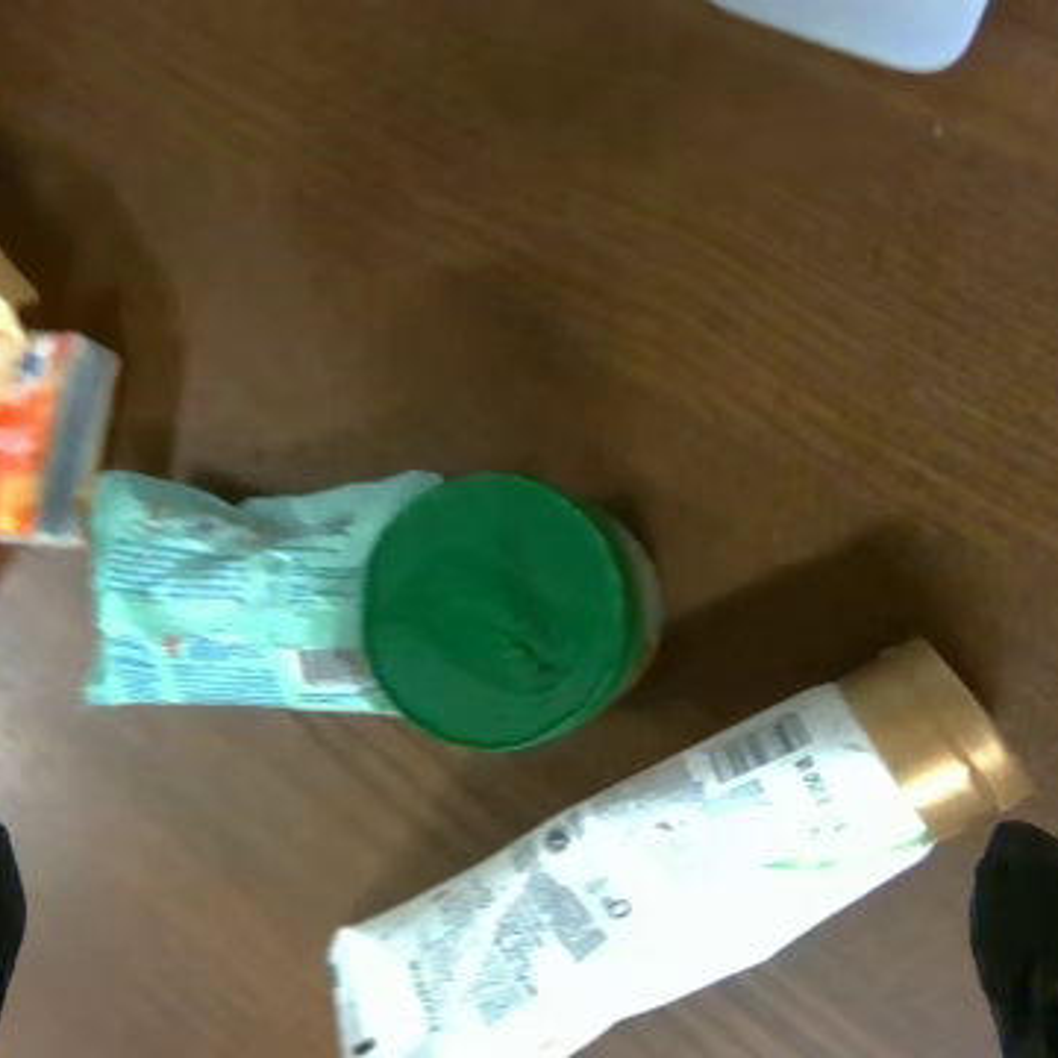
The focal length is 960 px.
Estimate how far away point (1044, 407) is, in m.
0.274
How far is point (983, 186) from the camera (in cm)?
28.3
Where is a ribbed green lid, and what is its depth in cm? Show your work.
Pixel: (501, 615)
Edges: (367, 654), (627, 567)
Span in pixels = sqrt((627 - 367)**2 + (654 - 567)**2) = 274 px
Real span ~ 6.7 cm
Depth = focal length * real span / span in pixels = 960 * 6.7 / 274 = 23.5 cm
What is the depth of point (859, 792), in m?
0.233
